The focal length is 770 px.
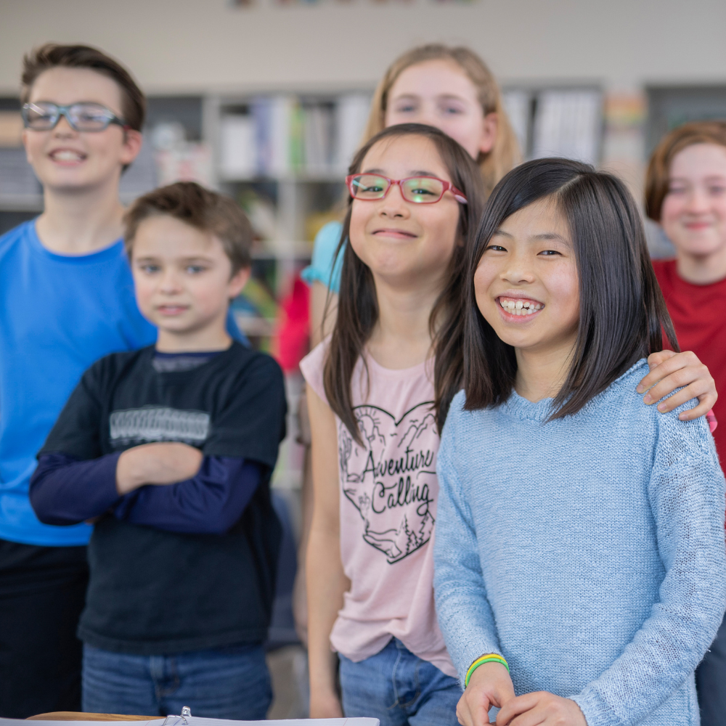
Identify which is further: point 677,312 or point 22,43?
point 22,43

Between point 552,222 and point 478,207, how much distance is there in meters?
0.31

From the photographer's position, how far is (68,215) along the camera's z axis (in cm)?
165

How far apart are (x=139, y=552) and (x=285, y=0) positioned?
3606 millimetres

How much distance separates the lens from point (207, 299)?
58.8 inches

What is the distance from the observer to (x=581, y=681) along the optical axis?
0.94 metres

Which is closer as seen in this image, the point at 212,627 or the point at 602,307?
the point at 602,307

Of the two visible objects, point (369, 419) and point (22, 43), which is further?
point (22, 43)

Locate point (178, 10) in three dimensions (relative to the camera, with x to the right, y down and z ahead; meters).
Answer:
(-1.01, -1.94, 4.23)

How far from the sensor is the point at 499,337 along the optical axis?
3.58 ft

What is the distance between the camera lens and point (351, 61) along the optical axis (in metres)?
4.12

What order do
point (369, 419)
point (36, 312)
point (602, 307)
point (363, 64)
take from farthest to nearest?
point (363, 64)
point (36, 312)
point (369, 419)
point (602, 307)

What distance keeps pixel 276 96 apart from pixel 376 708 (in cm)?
361

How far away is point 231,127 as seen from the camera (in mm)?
4164

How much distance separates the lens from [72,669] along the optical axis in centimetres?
150

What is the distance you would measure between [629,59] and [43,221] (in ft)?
10.4

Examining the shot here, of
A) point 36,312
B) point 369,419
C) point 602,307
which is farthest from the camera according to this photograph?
point 36,312

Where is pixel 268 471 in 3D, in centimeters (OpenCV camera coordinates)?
(-18, 20, 145)

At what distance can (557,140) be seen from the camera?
149 inches

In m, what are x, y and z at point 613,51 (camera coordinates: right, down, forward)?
(1.25, -1.56, 3.83)

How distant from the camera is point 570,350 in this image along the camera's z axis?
1.04 m

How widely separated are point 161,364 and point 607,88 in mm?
3151

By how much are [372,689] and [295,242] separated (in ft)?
10.6
